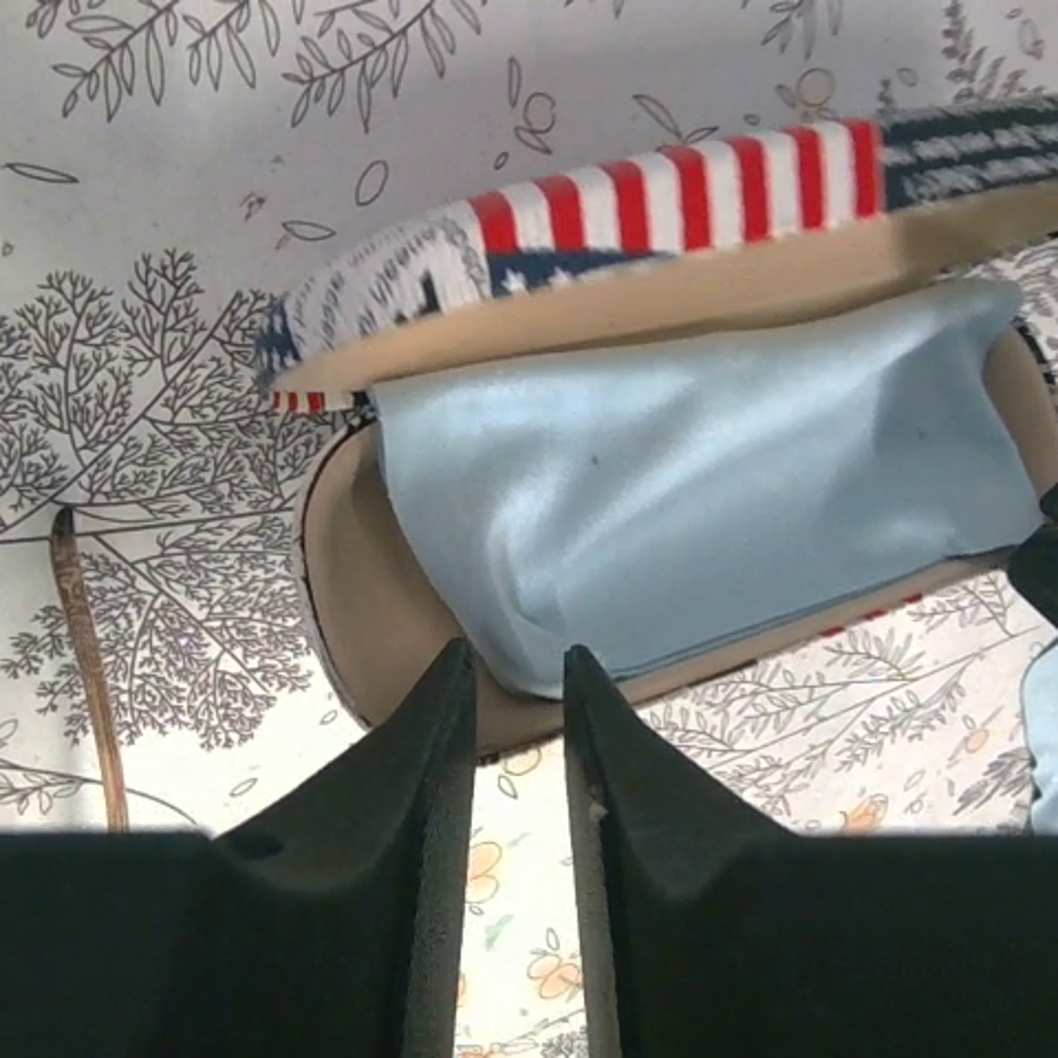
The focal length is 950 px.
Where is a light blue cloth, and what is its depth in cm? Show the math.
Pixel: (657, 494)
Edge pixels: (694, 339), (747, 636)
Size in pixels = √((747 - 694)² + (636 - 339)²) = 302 px
True size ≈ 5.1 cm
Depth = focal length · true size / size in pixels = 950 · 5.1 / 302 = 16.0 cm
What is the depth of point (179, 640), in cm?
16.5
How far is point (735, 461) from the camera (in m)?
0.16
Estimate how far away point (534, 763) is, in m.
0.22
